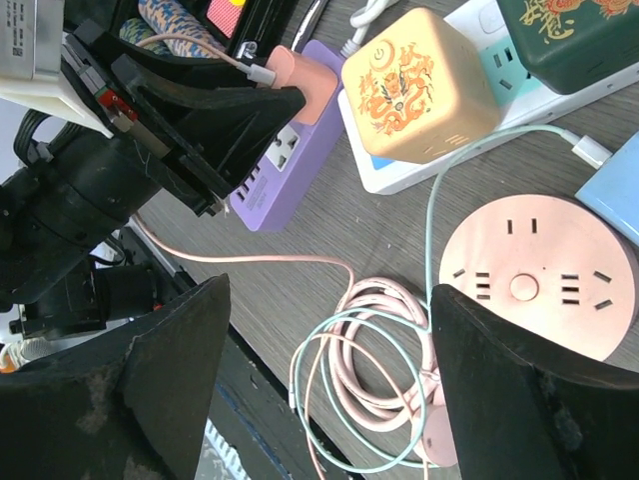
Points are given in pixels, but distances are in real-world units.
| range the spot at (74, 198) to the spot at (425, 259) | 8.0 inches. |
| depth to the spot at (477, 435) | 3.8 inches. |
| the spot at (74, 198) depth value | 9.0 inches. |
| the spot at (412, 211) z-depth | 12.0 inches. |
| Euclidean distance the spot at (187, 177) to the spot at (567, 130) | 8.2 inches. |
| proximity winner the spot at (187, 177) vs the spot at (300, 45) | The spot at (187, 177). |
